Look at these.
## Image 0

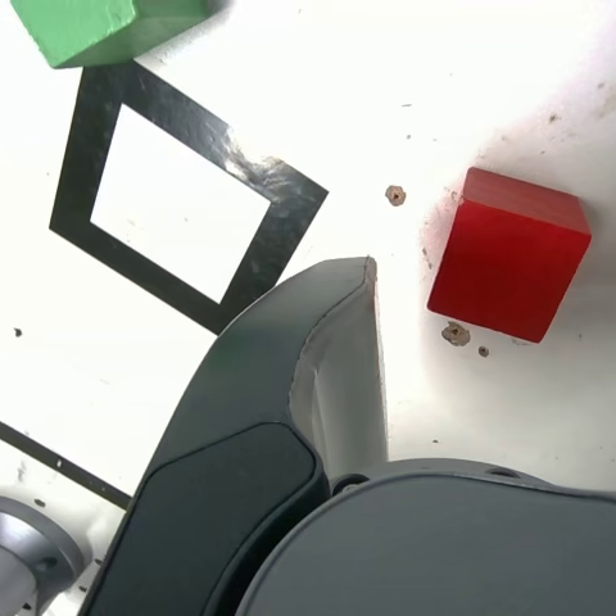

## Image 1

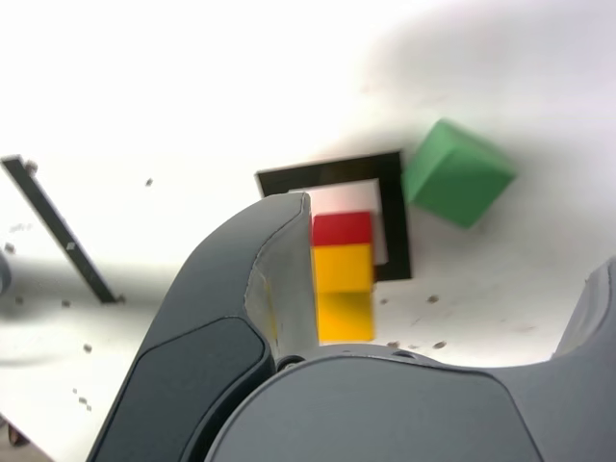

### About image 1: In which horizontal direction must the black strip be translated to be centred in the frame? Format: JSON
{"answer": "right"}

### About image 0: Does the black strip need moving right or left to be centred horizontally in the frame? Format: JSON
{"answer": "right"}

